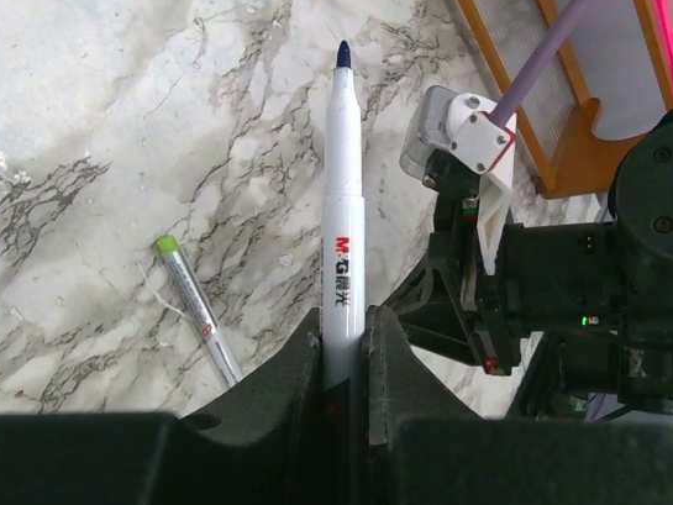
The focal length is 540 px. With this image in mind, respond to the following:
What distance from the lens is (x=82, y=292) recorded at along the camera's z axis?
0.255 meters

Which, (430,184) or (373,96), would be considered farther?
(373,96)

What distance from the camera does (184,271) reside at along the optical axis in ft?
0.924

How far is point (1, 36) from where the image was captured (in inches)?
9.46

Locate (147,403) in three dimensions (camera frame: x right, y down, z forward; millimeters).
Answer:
(-93, 74, 271)

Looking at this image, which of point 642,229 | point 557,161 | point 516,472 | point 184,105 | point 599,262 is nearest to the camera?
point 516,472

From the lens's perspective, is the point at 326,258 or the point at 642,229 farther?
the point at 642,229

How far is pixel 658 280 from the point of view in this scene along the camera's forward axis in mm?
193

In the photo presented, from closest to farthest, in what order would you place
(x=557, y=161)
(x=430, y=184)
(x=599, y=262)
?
(x=430, y=184) → (x=599, y=262) → (x=557, y=161)

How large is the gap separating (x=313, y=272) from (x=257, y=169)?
2.94 inches

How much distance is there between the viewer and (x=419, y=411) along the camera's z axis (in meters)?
0.078

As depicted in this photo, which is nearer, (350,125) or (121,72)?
(350,125)

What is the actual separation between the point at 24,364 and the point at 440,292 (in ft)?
0.633

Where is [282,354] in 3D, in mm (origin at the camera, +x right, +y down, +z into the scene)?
(-10, 20, 107)

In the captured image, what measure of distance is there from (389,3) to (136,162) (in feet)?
0.864

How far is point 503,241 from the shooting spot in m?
0.268

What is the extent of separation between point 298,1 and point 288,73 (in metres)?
0.054

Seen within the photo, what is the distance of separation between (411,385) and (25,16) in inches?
9.98

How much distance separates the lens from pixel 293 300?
0.338m

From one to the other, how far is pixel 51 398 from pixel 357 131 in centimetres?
19.7

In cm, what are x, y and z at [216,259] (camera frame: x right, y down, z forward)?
(-6.6, 0.4, 30.4)

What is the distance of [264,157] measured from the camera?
1.090 feet

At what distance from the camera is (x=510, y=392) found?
515mm
